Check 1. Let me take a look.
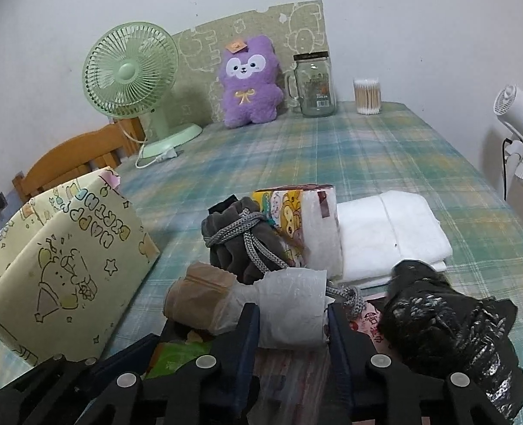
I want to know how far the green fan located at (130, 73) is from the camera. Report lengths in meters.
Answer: 0.435 m
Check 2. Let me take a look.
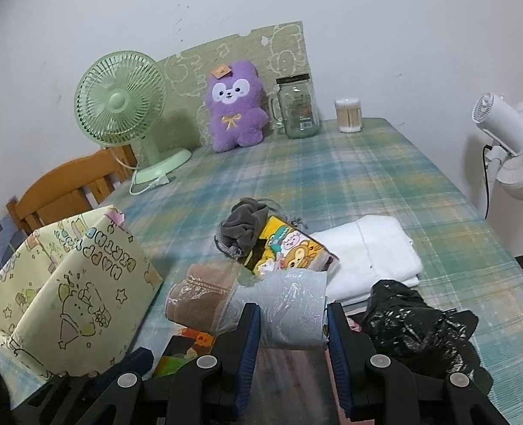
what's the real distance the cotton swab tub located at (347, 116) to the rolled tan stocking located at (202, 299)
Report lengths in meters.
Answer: 0.510 m
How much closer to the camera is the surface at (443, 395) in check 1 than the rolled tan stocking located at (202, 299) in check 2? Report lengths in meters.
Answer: 0.076 m
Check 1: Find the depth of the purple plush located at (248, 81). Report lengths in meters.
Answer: 0.523 m
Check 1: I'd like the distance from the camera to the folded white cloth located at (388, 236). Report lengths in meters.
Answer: 0.159 m
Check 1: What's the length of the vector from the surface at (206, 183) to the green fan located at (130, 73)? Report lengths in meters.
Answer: 0.322 m
